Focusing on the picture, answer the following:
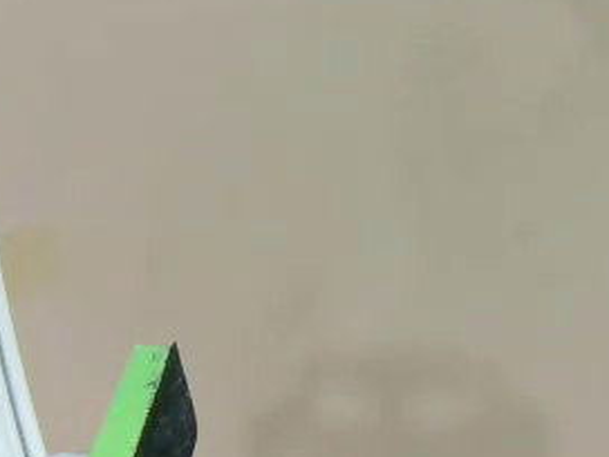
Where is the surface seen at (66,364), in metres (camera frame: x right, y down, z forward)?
(-0.147, 0.084, 0.482)

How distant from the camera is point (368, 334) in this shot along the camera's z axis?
47.3cm

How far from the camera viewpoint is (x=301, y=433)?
0.464m

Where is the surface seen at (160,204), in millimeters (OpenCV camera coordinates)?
(-90, -13, 499)

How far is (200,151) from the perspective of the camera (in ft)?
1.655

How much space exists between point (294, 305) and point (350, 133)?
11.1cm

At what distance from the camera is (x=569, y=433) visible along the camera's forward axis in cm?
45.1

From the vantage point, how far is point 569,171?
1.590 feet

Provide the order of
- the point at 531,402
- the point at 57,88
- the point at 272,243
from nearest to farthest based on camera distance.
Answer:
the point at 531,402, the point at 272,243, the point at 57,88

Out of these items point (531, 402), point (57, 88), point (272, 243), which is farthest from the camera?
point (57, 88)

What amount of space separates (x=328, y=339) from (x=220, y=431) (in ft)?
0.274

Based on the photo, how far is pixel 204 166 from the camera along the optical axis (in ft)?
1.647

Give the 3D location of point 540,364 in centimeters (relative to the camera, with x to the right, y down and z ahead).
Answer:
(13.6, 8.2, 46.1)

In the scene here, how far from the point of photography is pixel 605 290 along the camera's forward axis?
468mm

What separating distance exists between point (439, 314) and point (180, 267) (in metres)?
0.157

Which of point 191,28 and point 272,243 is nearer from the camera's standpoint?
point 272,243

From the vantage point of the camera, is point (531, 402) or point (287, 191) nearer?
point (531, 402)

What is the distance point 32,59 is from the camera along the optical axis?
0.527 meters

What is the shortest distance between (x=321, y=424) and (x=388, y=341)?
2.46 inches

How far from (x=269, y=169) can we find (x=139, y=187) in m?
0.082

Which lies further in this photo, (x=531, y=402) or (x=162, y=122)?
(x=162, y=122)

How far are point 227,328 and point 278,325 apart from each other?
31 millimetres

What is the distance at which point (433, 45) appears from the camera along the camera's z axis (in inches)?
20.01
